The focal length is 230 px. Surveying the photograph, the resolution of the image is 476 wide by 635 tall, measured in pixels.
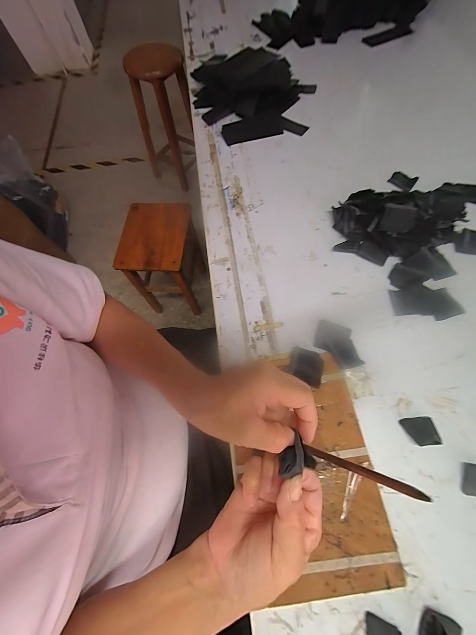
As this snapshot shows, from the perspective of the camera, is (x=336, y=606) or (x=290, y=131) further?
(x=290, y=131)

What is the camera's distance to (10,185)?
3.875ft

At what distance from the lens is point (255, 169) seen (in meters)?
0.551

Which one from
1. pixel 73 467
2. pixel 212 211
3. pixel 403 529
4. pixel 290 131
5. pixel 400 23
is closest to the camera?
pixel 73 467

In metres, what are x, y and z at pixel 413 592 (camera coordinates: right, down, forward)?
(0.204, 0.318, 0.266)

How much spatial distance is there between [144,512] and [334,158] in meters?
0.759

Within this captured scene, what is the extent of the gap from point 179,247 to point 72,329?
0.655m

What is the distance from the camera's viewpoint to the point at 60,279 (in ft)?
0.784

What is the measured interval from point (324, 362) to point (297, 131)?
2.012 ft

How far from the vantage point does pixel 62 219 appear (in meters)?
1.487

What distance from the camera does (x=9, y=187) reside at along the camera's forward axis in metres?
1.158

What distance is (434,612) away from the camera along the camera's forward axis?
0.848 feet

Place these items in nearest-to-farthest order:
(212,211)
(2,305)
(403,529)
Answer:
1. (2,305)
2. (403,529)
3. (212,211)

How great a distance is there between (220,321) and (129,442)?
21.7 cm

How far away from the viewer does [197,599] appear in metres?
0.175

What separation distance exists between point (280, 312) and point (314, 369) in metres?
0.113

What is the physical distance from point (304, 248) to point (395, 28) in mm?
1001

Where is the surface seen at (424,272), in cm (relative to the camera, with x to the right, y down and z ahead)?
(33.8, -8.1, 41.7)

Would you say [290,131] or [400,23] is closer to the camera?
[290,131]

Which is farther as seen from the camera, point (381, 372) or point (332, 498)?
point (381, 372)

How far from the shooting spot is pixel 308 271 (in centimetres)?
44.0

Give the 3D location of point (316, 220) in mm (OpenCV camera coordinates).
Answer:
(167, -206, 486)

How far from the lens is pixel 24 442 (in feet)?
0.525
